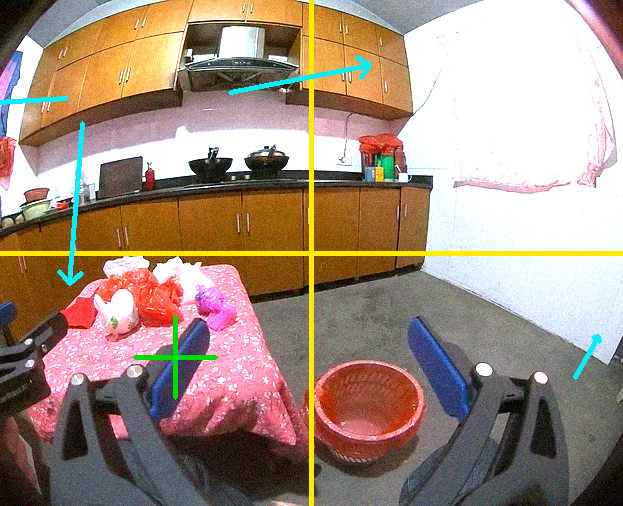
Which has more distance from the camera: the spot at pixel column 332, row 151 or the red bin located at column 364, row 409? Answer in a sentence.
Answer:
From the camera's viewpoint, the farther of the red bin located at column 364, row 409 and the spot at pixel column 332, row 151 is the spot at pixel column 332, row 151.
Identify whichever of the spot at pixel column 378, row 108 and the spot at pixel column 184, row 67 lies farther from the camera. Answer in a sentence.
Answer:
Out of the spot at pixel column 378, row 108 and the spot at pixel column 184, row 67, the one further from the camera is the spot at pixel column 378, row 108.
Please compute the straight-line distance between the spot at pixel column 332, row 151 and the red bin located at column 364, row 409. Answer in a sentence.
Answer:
The straight-line distance between the spot at pixel column 332, row 151 and the red bin located at column 364, row 409 is 6.5 feet.
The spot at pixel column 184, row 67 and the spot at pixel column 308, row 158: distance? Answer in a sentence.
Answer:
The 3D distance between the spot at pixel column 184, row 67 and the spot at pixel column 308, row 158 comes to 4.2 feet.
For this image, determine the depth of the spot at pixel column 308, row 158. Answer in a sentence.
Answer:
The spot at pixel column 308, row 158 lies at roughly 6.4 feet from the camera.
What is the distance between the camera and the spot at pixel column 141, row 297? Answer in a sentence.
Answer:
The camera is separated from the spot at pixel column 141, row 297 by 1.2 feet.
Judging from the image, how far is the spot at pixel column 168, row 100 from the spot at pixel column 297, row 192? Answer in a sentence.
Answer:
The Euclidean distance from the spot at pixel column 168, row 100 to the spot at pixel column 297, row 192 measures 4.0 feet.
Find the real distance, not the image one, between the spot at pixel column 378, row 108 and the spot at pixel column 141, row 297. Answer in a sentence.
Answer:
The vector from the spot at pixel column 378, row 108 to the spot at pixel column 141, row 297 has a length of 7.1 feet.
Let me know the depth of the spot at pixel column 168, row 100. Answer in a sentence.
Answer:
From where the picture was taken, the spot at pixel column 168, row 100 is about 4.1 feet away.
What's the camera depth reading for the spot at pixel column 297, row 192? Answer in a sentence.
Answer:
Seen from the camera, the spot at pixel column 297, row 192 lies at a depth of 4.6 feet.
